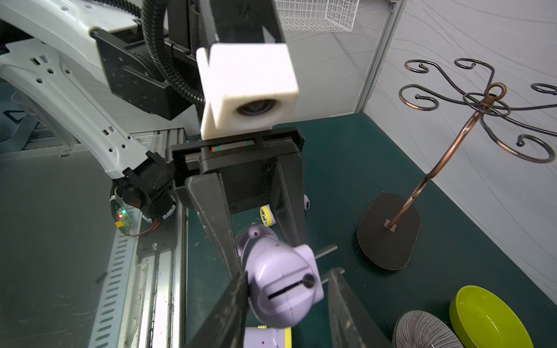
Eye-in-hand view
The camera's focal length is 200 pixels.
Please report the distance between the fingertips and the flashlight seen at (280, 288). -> The flashlight seen at (280, 288) is 6 mm away.
